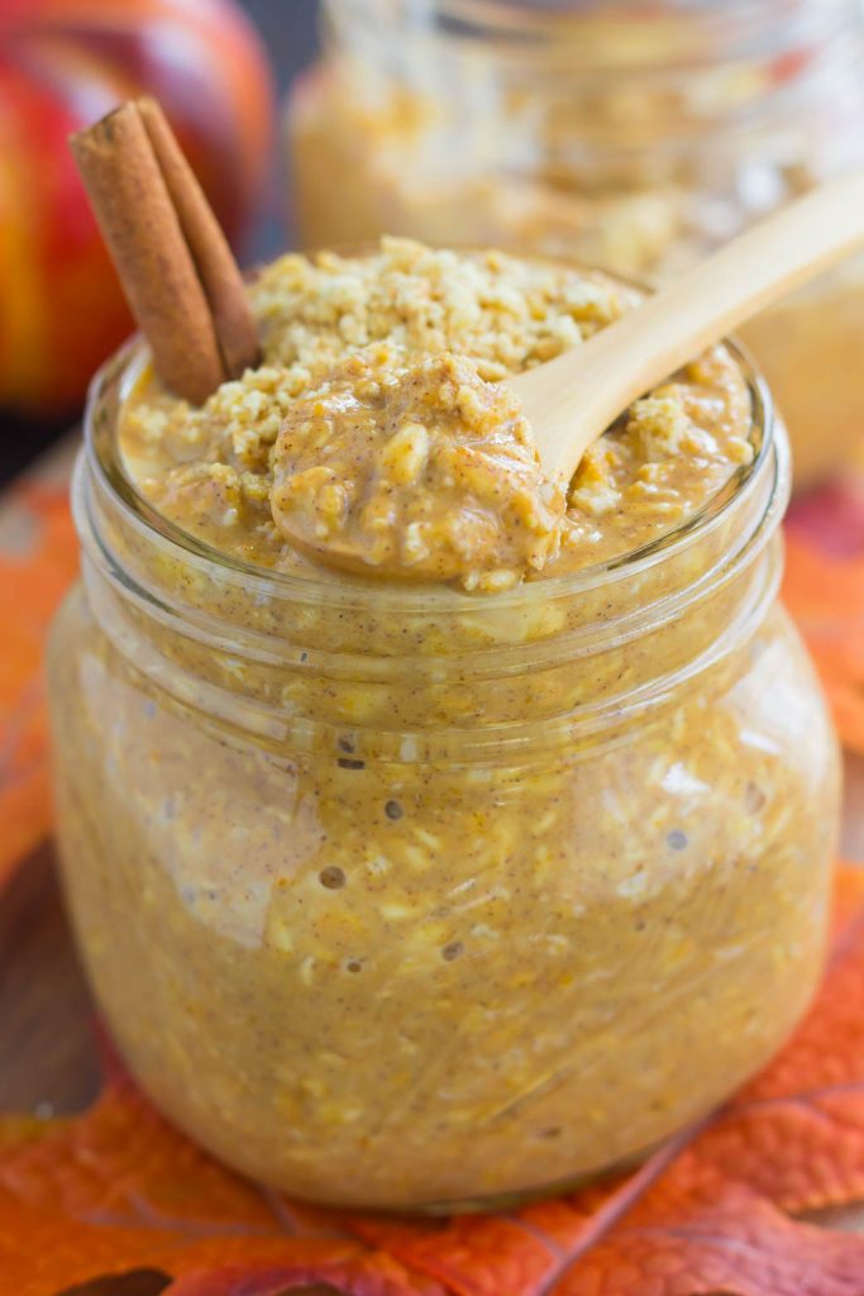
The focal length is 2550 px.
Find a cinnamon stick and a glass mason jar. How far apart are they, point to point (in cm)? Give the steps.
Cinnamon stick: at (166, 251), depth ≈ 32.1 cm
Glass mason jar: at (438, 842), depth ≈ 30.1 cm
Offset in the image plane ≈ 8.0 cm
Depth offset = 32.1 - 30.1 = 2.0 cm
Total distance = √(offset in the image plane² + depth offset²) = √(8.0² + 2.0²) = 8.2 cm
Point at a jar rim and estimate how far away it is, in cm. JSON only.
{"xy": [411, 594], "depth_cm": 28.6}
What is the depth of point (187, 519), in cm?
30.0
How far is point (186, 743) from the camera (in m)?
0.312
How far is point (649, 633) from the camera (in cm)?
29.9
